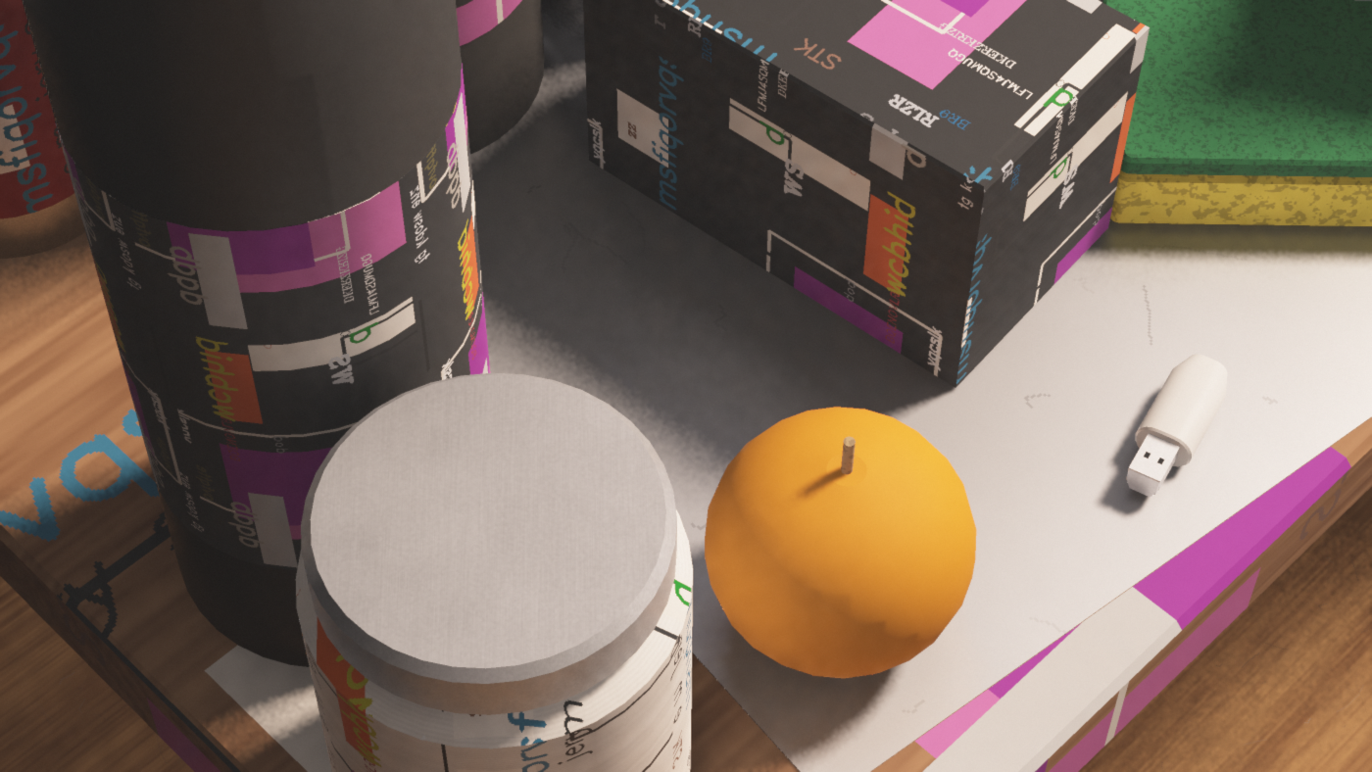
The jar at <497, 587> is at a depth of 47 cm.
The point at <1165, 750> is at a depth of 157 cm.
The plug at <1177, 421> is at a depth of 60 cm.
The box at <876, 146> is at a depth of 58 cm.
